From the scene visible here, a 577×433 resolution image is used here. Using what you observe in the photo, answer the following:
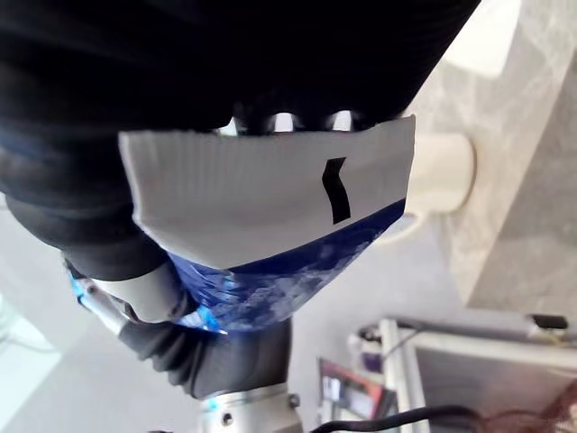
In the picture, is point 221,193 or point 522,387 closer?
point 221,193

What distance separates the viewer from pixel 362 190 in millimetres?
74

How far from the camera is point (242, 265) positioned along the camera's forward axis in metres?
0.068

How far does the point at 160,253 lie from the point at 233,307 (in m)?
0.028

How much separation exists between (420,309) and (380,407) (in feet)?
1.035

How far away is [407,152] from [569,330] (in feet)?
3.563

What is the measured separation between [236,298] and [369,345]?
0.956 metres

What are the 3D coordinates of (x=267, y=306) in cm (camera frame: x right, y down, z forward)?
(-0.5, 2.5, 8.6)

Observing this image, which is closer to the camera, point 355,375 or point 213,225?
point 213,225

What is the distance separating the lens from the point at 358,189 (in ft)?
0.239

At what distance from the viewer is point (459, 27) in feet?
0.184

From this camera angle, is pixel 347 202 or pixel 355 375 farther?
pixel 355 375

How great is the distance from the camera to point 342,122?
0.064 m

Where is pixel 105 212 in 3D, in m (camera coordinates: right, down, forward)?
(-0.038, -0.003, 0.057)

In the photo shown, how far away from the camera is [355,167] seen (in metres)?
0.069

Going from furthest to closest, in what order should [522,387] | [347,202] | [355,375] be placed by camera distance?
[522,387] → [355,375] → [347,202]

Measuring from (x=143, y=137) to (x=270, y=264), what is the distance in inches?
1.56

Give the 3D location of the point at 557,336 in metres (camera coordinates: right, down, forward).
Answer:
(0.807, 0.323, 0.771)

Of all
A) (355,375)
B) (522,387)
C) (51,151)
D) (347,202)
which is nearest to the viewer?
(51,151)

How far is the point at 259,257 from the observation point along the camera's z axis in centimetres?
6.6

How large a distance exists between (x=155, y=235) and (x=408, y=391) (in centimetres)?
88.3

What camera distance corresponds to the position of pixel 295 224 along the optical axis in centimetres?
6.7

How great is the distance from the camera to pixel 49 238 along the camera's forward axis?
6.2 centimetres
